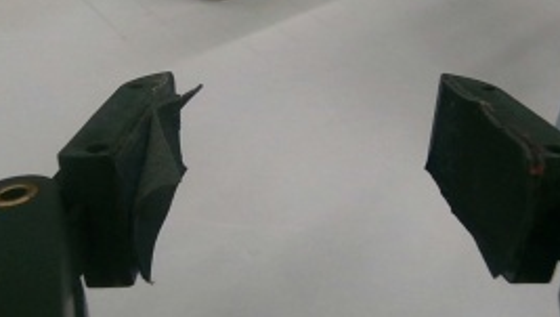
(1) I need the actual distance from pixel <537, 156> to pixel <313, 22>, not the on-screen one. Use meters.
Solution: 0.266
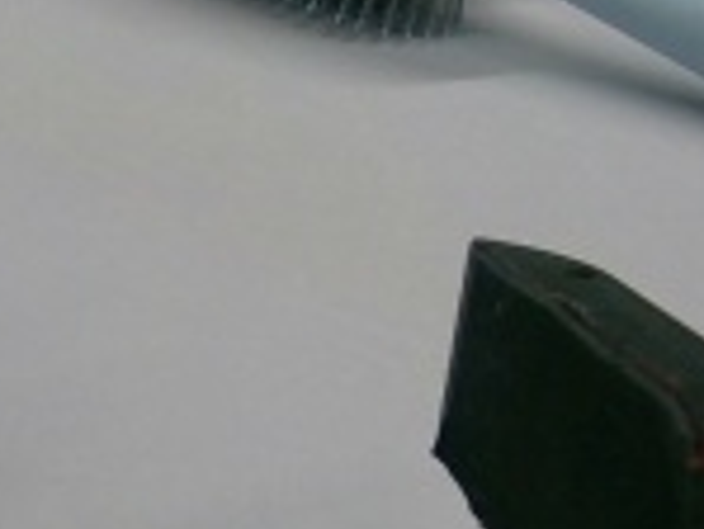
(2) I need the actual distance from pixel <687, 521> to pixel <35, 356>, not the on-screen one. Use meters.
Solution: 0.118
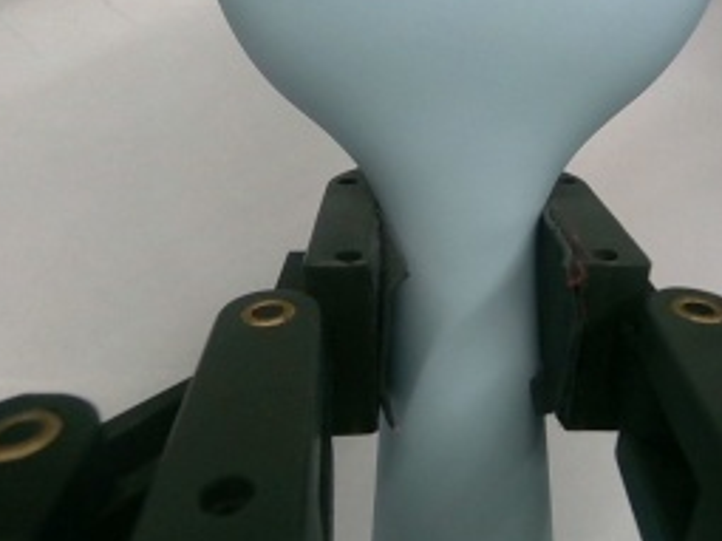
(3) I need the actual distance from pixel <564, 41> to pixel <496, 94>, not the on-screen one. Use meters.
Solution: 0.010
